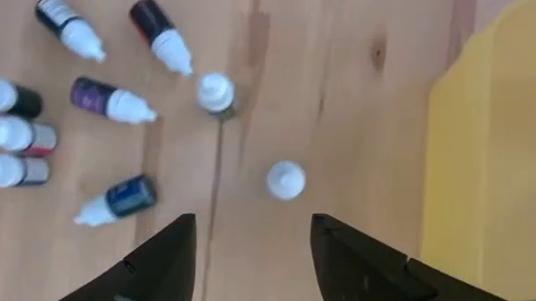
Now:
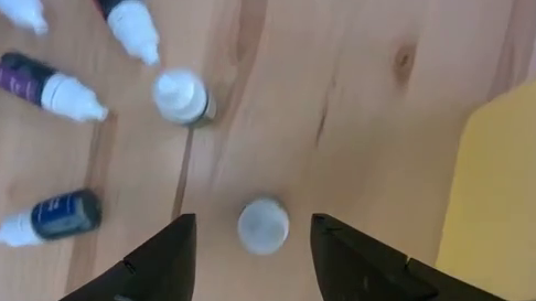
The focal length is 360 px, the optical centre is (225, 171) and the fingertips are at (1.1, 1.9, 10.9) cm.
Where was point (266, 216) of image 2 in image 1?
[288, 167]
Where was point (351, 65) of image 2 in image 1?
[338, 60]
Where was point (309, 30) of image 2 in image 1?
[303, 37]
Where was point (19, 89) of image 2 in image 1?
[90, 104]
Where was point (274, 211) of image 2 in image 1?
[293, 165]
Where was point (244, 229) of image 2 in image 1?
[272, 180]
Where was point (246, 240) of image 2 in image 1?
[273, 190]
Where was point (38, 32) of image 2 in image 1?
[99, 61]
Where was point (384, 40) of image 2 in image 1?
[361, 37]
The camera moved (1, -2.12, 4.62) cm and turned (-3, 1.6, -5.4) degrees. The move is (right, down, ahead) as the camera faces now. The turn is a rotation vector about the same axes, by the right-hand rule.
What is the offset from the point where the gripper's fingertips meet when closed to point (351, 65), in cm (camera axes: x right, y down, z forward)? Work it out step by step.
Match in image 1: (338, 60)
Lens distortion: small
Corrected for the turn = (338, 60) rotated by (3, -1.6, 5.4) degrees = (340, 51)
Parallax in y = 51 - 65 = -14 px
Pixels from centre = 51 - 171 = -120 px
Depth = (focal length * move down - pixels from centre * move ahead) / parallax = (360 * (-2.12) - (-120) * 4.62) / (-14) = (-763.2 - (-554.4)) / (-14) = -208.8 / (-14) = 14.9 cm
Right of the camera = (x - centre x) * depth / focal length = (351 - 225) * 14.9 / 360 = 5.2 cm
Down from the camera = (y - centre y) * depth / focal length = (65 - 171) * 14.9 / 360 = -4.4 cm
From the fingertips = (right, down, depth) - fingertips = (5.2, -4.4, 14.9) - (1.1, 1.9, 10.9) = (4.1, -6.3, 4.0) cm
Is that point where the fingertips would close? no
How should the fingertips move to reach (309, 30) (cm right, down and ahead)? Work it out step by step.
Match in image 1: (303, 37)
Lens distortion: small
Corrected for the turn = (303, 37) rotated by (3, -1.6, 5.4) degrees = (307, 24)
Parallax in y = 24 - 30 = -6 px, too small to triangulate
Estimated depth: about 15.2 cm
Right of the camera = (x - centre x) * depth / focal length = (309 - 225) * 15.2 / 360 = 3.5 cm
Down from the camera = (y - centre y) * depth / focal length = (30 - 171) * 15.2 / 360 = -6.0 cm
From the fingertips = (right, down, depth) - fingertips = (3.5, -6.0, 15.2) - (1.1, 1.9, 10.9) = (2.4, -7.9, 4.3) cm
Is that point where the fingertips would close? no
